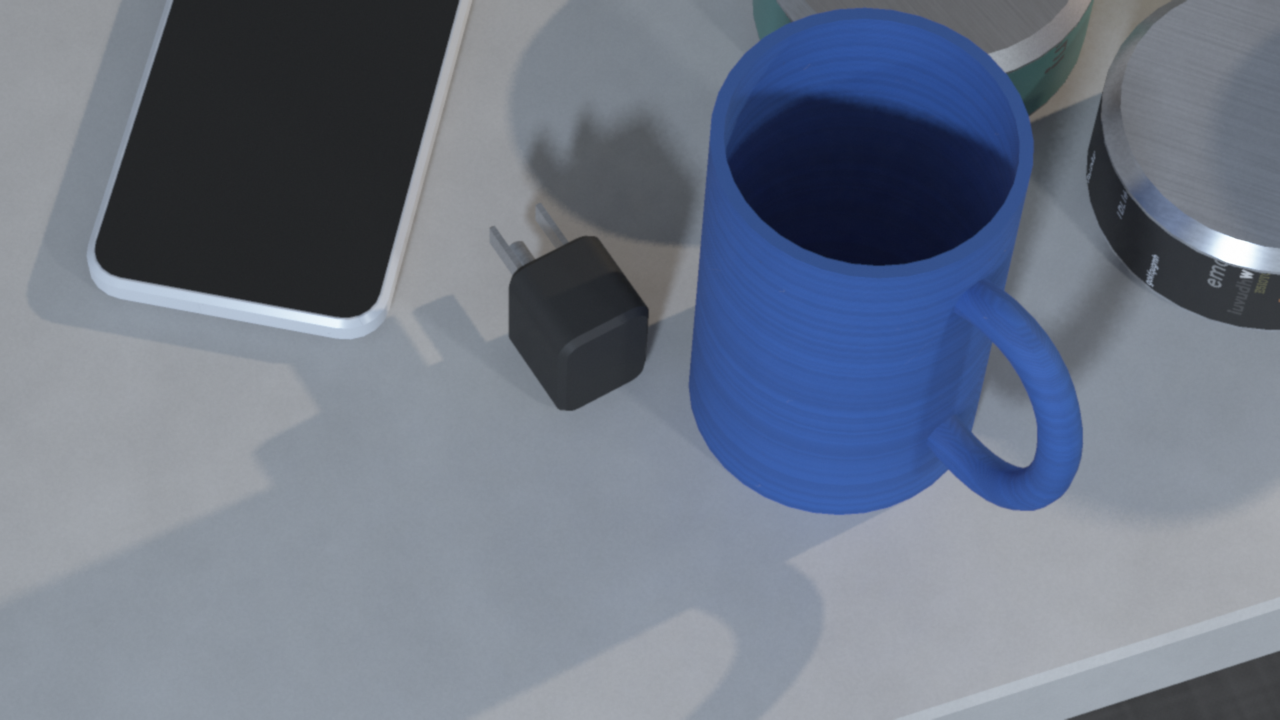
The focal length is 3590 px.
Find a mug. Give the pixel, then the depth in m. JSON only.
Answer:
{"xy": [867, 342], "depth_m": 0.772}

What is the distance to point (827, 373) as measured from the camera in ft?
2.58

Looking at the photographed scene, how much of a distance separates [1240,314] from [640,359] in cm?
14.5

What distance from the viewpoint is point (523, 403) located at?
0.85 metres

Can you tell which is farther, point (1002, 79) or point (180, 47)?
point (180, 47)

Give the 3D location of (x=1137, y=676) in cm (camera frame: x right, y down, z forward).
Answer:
(11.6, 7.4, 83.9)

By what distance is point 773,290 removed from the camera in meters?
0.77

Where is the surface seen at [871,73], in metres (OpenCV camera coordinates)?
(0.052, -0.064, 0.800)

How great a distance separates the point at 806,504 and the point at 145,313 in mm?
166

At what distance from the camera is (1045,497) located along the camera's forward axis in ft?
2.59

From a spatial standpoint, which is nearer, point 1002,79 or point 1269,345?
point 1002,79

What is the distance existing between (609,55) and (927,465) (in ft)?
0.47

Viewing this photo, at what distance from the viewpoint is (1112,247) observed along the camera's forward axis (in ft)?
2.87

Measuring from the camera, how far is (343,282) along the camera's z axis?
859 mm

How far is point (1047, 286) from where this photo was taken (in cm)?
87.4

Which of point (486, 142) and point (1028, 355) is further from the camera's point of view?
point (486, 142)

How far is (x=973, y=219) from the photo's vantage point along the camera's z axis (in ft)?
2.69

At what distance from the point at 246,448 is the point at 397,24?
12.2 centimetres
